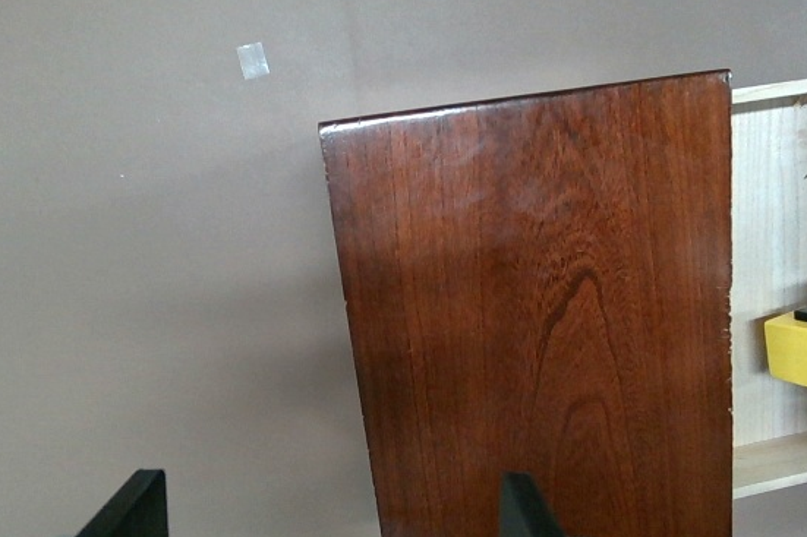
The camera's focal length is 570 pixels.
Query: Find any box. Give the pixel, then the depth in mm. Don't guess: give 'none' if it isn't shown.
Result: column 544, row 325, 372 mm
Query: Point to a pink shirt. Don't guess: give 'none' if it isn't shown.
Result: none
